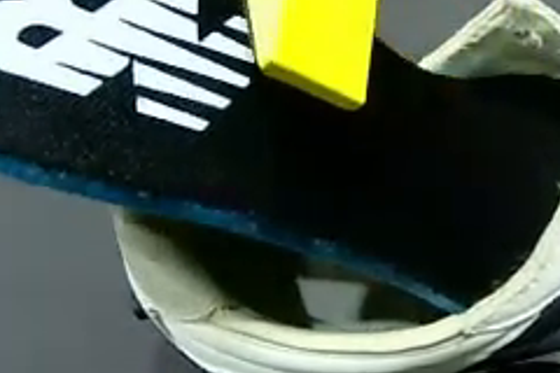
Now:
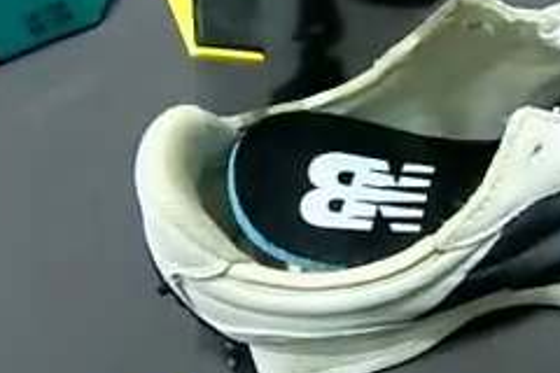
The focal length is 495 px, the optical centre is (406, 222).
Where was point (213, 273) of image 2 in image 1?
[197, 317]
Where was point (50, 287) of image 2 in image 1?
[23, 299]
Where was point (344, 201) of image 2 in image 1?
moved
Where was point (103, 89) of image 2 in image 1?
hidden
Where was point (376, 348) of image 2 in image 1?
out of view
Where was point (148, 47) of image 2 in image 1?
hidden
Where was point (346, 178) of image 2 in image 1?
moved
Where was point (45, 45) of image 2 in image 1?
hidden
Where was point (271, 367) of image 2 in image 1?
out of view
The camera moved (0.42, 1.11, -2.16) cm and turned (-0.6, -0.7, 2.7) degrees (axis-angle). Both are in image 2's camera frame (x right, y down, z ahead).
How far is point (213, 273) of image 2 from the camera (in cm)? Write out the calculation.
Same point in image 1: (197, 317)
Lens distortion: too large to triangulate
Estimated depth: about 13.3 cm
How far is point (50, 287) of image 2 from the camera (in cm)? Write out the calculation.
Same point in image 1: (23, 299)
Lens distortion: too large to triangulate
Estimated depth: about 22.7 cm
